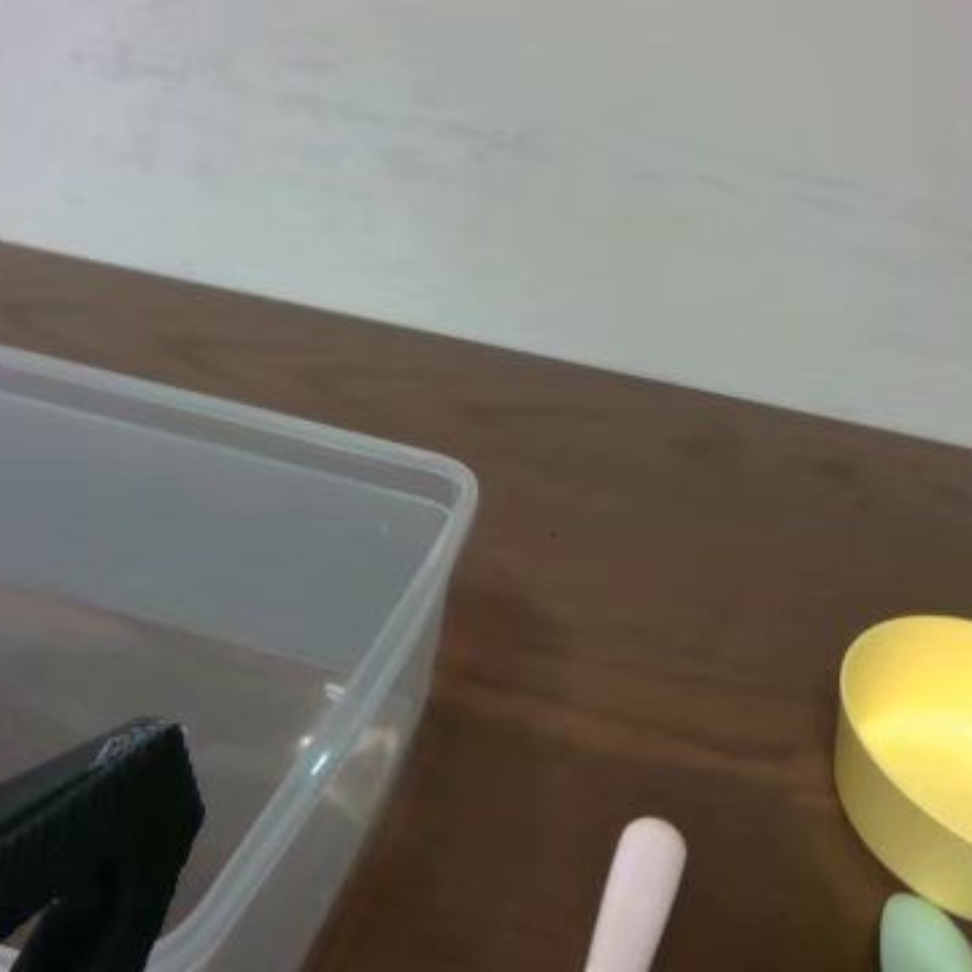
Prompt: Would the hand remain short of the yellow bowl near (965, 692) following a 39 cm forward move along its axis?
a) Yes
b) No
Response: b

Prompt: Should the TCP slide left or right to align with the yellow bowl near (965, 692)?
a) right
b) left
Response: a

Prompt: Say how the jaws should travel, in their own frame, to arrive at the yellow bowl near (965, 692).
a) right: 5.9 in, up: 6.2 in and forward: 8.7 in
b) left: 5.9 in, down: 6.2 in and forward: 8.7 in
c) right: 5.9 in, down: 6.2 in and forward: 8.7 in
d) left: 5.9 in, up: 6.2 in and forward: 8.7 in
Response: c

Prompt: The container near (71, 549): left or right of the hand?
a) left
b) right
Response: a

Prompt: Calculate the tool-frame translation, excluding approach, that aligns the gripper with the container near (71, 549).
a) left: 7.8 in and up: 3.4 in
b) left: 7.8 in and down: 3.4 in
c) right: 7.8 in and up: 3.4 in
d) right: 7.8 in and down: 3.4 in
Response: b

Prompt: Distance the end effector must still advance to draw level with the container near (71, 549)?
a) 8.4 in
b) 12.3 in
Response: a

